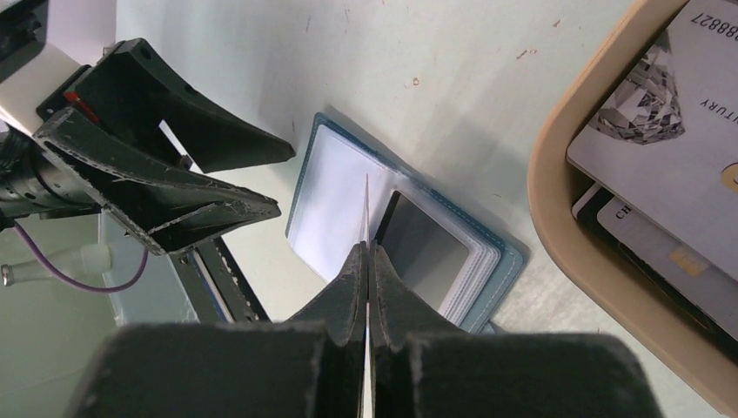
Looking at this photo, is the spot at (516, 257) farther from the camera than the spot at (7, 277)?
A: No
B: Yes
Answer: A: No
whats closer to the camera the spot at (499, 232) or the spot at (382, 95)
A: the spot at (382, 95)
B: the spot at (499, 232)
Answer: B: the spot at (499, 232)
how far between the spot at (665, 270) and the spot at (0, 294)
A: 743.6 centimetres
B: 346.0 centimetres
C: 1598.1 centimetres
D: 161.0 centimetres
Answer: D: 161.0 centimetres
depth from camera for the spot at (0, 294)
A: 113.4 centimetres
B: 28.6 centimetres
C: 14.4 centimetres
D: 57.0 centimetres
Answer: A: 113.4 centimetres
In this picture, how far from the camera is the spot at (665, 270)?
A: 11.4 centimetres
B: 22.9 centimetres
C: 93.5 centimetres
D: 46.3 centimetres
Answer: A: 11.4 centimetres
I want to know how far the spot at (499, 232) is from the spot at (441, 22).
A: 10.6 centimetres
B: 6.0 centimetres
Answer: A: 10.6 centimetres
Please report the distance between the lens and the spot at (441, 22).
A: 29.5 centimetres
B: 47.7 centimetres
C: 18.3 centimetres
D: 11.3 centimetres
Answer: C: 18.3 centimetres
